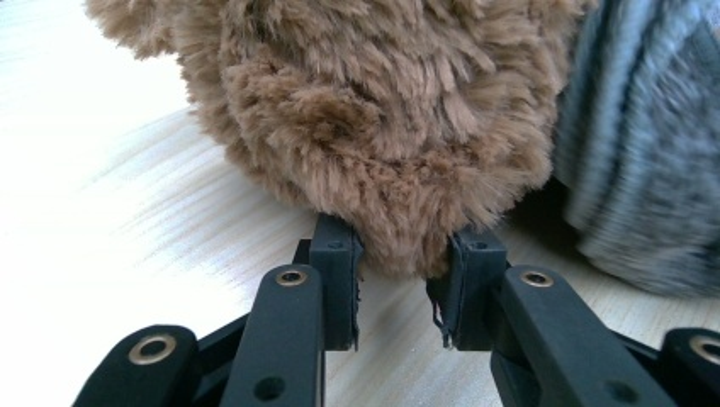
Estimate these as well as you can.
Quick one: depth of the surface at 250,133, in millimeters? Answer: It's roughly 84 millimeters from the lens.
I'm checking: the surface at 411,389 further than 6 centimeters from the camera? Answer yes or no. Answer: Yes.
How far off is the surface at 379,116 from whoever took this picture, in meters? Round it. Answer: About 0.08 meters.
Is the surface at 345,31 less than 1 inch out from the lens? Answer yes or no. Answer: No.
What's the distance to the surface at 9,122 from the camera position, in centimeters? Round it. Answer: It's about 18 centimeters away.
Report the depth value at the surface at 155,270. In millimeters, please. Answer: I'd say 132 millimeters.
